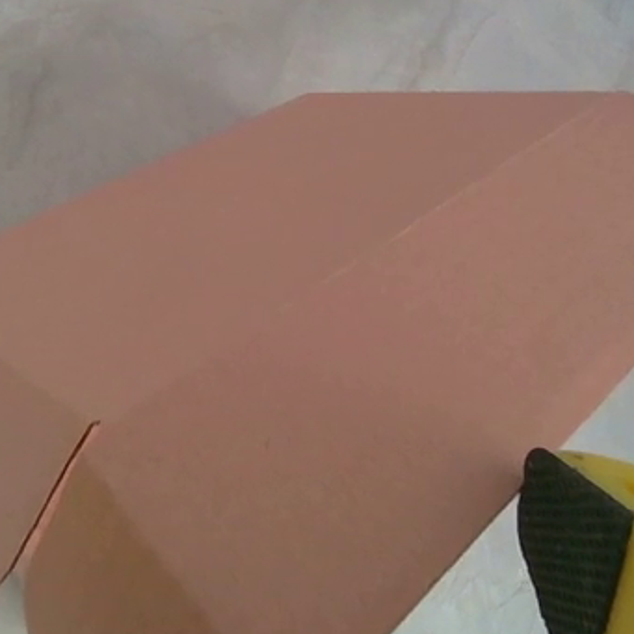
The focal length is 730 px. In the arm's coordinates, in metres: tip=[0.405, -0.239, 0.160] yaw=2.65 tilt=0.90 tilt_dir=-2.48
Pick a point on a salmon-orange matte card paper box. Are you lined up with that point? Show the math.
Salmon-orange matte card paper box: at (250, 380)
Spot straight below the gripper: (235, 490)
Error right in the picture ~ 0.004 m
Error up in the picture ~ 0.014 m
Picture right, in the arm's axes = (cos(yaw), sin(yaw)) = (cos(2.65), sin(2.65)) = (-0.882, 0.472)
Picture up, in the arm's axes = (-sin(yaw), cos(yaw)) = (-0.472, -0.882)
Move = error right * picture right + error up * picture up = 0.004 * (-0.882, 0.472) + 0.014 * (-0.472, -0.882) = (-0.010, -0.010) m
Goal = tip + move = (0.405, -0.239) + (-0.010, -0.010) = (0.395, -0.249) m
Distance to move = sqrt((-0.010)**2 + (-0.010)**2) = 0.014 m
Lined up (within 0.02 m)? 0.014 < 0.02, so yes
